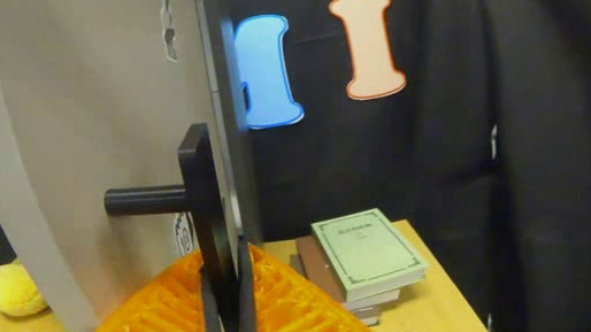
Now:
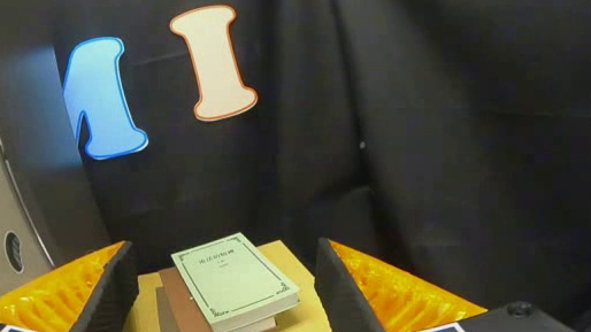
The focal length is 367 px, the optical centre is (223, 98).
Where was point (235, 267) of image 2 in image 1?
[371, 239]
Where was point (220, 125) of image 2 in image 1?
[369, 105]
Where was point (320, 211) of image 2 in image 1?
[446, 195]
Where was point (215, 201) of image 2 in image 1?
[358, 176]
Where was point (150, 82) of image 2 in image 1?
[308, 59]
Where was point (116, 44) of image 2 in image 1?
[281, 21]
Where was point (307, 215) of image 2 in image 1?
[434, 197]
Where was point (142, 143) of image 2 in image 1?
[297, 115]
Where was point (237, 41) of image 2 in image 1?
[390, 27]
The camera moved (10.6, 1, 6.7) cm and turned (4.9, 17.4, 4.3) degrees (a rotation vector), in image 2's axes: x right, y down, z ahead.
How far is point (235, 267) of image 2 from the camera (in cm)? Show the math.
Match in image 1: (371, 239)
Lens distortion: too large to triangulate
Depth: about 64.8 cm
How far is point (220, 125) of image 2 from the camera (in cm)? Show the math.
Match in image 1: (369, 105)
Lens distortion: too large to triangulate
Depth: about 88.2 cm
